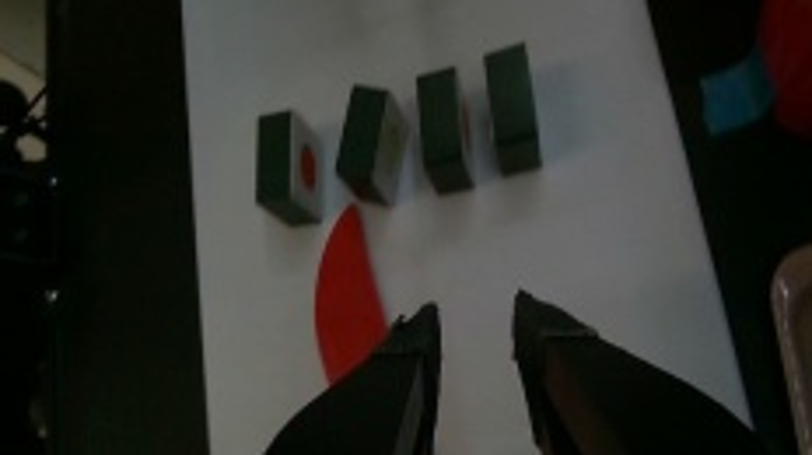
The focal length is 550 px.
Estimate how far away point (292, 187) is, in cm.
28.1
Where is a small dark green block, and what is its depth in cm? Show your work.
Position in the image: (516, 117)
Edge pixels: (490, 112), (532, 107)
Apparent size = √((532 - 490)² + (112 - 107)²) = 42 px
Physical size ≈ 2.0 cm
Distance from the camera = focal length × physical size / apparent size = 550 × 2.0 / 42 = 26.2 cm
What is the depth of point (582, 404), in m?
0.095
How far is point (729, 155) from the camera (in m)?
0.266
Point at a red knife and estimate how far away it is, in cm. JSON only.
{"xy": [351, 316], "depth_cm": 29.4}
